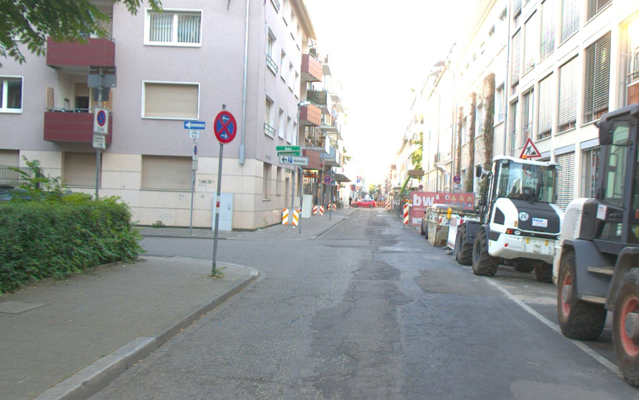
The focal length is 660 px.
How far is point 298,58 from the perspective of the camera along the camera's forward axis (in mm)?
39261

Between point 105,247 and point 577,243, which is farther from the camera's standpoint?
point 105,247

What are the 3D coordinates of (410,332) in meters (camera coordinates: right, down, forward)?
(1.14, 1.59, 8.27)

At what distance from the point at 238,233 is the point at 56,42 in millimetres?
15917

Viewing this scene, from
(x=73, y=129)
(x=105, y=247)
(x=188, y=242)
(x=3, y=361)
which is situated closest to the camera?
(x=3, y=361)

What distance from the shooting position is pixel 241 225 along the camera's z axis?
26.5 m

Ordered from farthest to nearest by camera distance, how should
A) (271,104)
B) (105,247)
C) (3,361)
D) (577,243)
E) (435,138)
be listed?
(435,138)
(271,104)
(105,247)
(577,243)
(3,361)

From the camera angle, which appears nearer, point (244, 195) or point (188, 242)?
point (188, 242)

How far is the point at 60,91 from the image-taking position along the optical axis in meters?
27.2

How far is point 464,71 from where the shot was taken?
172 feet

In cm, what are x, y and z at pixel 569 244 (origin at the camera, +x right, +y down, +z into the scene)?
(333, 56, 863)

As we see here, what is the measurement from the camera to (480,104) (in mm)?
38000

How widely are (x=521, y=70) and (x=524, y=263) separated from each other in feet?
62.3

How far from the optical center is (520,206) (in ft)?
45.3

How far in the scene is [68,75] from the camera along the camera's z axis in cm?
2711

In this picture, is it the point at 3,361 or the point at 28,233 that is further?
the point at 28,233

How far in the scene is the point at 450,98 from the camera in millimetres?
60289

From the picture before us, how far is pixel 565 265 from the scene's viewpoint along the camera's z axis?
839cm

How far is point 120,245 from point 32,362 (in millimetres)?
7395

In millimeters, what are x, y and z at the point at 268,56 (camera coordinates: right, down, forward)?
(-2181, -5802, 28160)

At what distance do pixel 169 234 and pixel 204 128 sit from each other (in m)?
4.72

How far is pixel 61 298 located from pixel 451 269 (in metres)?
9.55

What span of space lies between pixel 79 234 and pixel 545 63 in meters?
21.1
